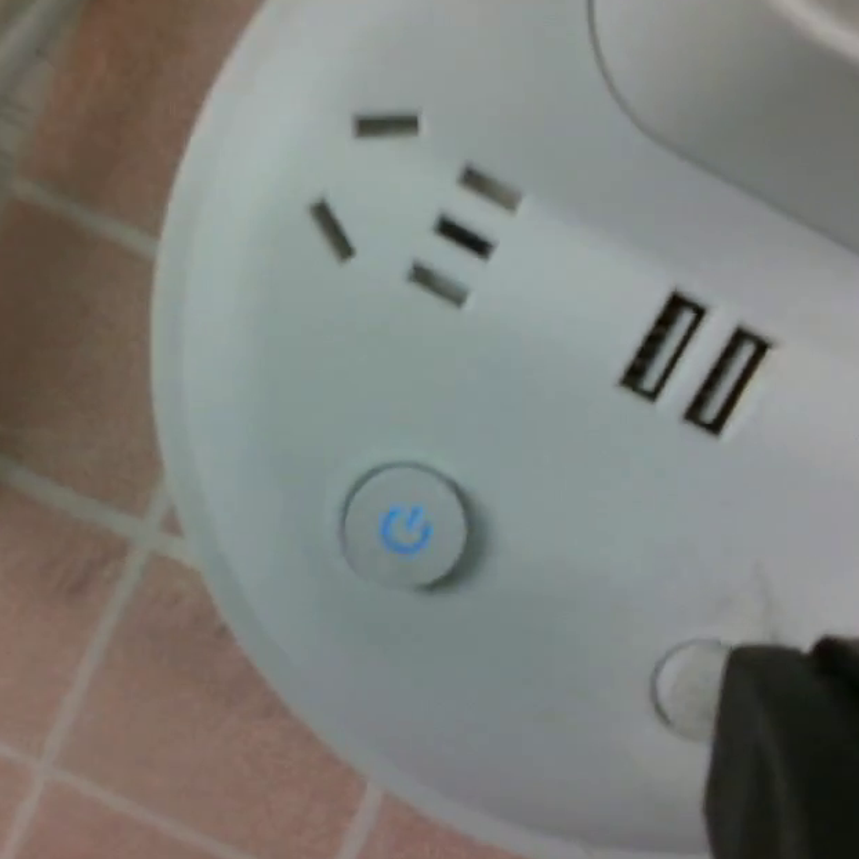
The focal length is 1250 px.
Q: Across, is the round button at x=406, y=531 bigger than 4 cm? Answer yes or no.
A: no
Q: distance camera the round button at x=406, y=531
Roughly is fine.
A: 15 cm
